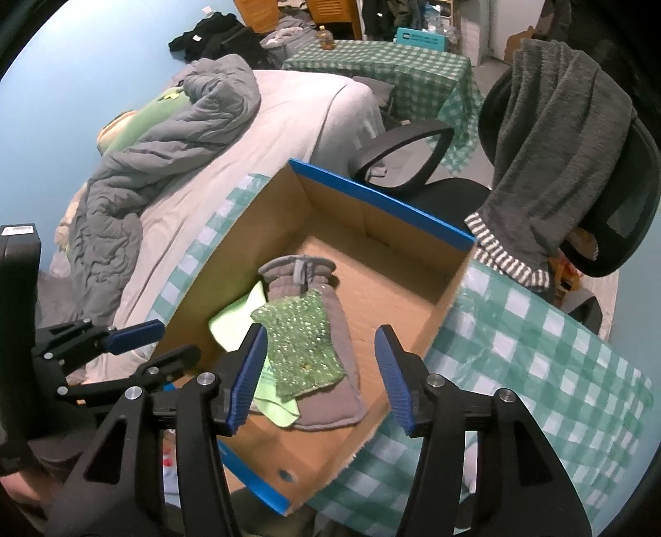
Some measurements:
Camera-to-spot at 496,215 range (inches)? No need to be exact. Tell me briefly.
I'd estimate 19 inches.
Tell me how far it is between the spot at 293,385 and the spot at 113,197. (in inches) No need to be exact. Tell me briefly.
I get 41 inches.
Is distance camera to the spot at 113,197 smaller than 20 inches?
no
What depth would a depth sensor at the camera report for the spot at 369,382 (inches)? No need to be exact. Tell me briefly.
Around 11 inches.
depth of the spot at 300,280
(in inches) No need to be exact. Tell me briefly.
Roughly 10 inches.
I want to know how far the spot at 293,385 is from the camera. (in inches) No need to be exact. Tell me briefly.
Its depth is about 10 inches.
